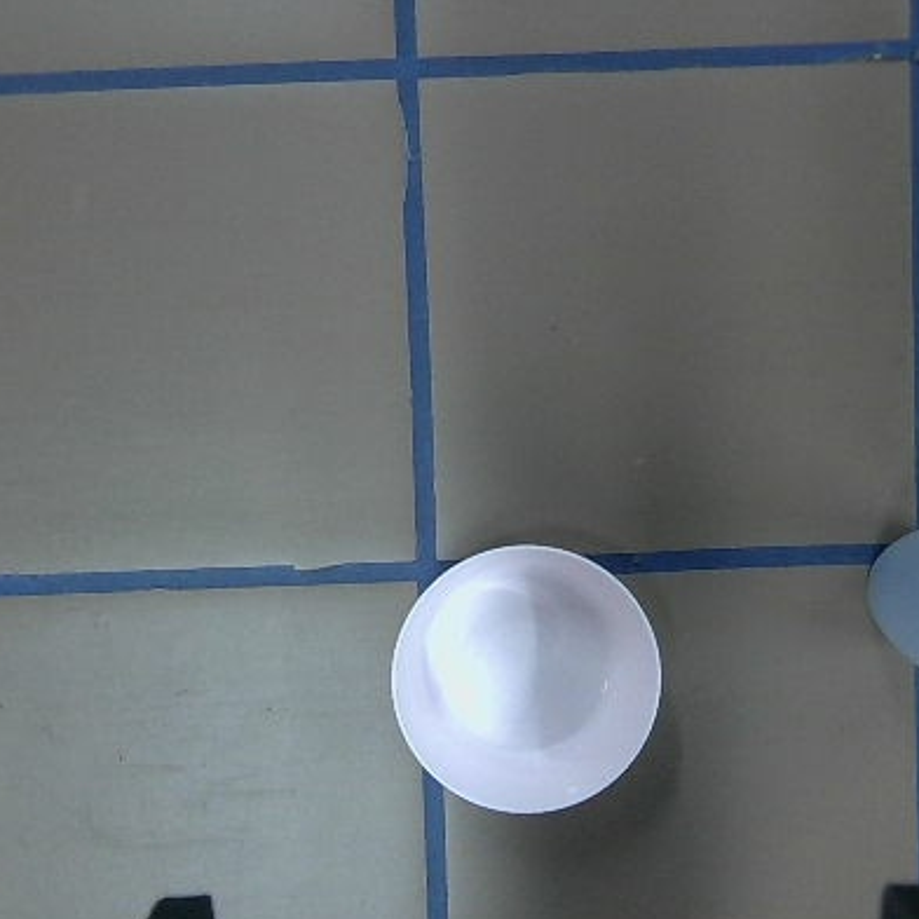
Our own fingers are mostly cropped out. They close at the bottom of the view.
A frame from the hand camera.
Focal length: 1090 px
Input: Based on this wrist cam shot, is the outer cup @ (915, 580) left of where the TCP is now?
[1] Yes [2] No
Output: [2]
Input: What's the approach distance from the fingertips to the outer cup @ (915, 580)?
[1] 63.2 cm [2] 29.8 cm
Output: [2]
